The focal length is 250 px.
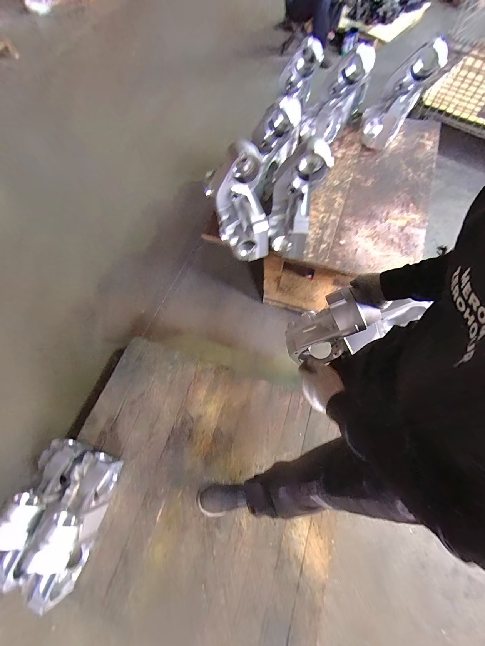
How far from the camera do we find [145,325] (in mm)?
1916

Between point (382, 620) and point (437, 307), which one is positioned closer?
point (437, 307)

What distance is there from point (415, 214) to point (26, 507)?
190.8 cm

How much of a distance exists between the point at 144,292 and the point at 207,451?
4.055 ft

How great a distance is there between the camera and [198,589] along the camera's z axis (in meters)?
0.954

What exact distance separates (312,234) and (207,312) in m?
0.871

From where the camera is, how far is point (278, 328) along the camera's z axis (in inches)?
58.30

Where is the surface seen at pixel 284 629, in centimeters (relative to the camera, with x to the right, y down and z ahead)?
(15.1, 111.3, 89.4)

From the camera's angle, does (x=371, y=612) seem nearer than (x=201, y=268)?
Yes

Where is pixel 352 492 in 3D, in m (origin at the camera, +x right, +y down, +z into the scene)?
(0.240, 0.371, 0.538)

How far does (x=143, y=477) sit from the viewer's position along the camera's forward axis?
111.6cm

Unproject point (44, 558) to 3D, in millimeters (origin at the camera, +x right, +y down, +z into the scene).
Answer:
(-610, 728, 760)

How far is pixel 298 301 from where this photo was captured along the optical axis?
1.401 metres

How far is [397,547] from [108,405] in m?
1.534

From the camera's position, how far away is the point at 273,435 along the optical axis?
114.5 centimetres

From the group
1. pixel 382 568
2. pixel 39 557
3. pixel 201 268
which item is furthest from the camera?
pixel 201 268

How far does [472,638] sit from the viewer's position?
94.0 centimetres

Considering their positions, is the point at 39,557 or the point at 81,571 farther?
the point at 81,571

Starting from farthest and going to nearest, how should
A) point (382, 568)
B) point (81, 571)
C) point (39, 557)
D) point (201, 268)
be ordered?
point (201, 268) → point (382, 568) → point (81, 571) → point (39, 557)

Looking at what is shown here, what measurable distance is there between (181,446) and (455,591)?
1270 mm

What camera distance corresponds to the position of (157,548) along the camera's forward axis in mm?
1005

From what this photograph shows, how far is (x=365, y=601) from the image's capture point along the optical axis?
100.8 centimetres

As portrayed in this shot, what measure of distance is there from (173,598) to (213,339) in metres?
1.123
